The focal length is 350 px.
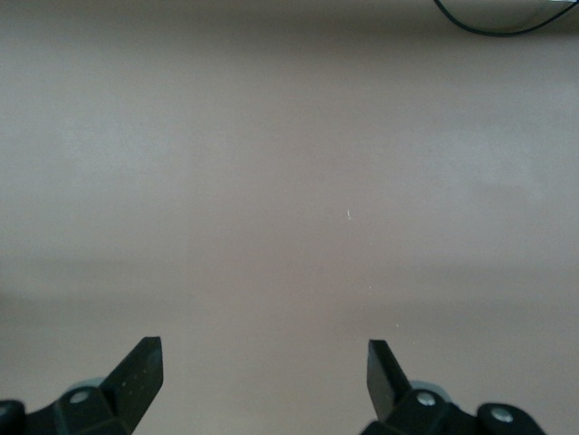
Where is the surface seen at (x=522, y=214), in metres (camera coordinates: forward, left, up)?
(0.570, -0.378, 0.008)

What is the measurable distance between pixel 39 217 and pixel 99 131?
17.2 centimetres

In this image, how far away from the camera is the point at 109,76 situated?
54.7 cm

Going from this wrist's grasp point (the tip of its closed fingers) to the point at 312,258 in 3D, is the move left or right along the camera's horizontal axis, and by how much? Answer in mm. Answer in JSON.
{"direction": "right", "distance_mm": 45}

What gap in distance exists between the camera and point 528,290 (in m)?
0.579

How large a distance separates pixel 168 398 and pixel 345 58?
62.7 centimetres

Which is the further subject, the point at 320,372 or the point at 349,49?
the point at 320,372

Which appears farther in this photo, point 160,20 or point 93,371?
point 93,371

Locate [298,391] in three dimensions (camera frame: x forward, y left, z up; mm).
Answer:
(587, -12, -291)

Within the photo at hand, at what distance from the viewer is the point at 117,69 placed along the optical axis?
54.7 cm

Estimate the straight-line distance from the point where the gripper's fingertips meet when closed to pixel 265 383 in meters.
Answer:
0.476

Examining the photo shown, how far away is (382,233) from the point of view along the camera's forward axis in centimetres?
56.9

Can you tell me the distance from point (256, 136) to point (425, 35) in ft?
1.019

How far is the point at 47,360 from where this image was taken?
57.8 centimetres

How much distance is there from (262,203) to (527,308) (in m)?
0.476

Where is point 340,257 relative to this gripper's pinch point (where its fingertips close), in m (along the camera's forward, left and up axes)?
(0.408, -0.090, -0.004)

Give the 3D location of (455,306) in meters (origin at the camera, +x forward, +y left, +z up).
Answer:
(0.580, -0.273, -0.146)

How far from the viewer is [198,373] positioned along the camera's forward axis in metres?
0.583

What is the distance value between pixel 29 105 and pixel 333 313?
590 mm

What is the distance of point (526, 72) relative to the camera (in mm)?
554

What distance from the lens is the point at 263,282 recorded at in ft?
1.881

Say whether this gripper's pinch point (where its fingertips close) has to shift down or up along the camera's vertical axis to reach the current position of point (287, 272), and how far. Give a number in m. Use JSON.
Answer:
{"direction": "down", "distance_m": 0.027}

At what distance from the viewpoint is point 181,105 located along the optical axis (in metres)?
0.552

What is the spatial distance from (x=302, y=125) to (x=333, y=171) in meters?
0.088
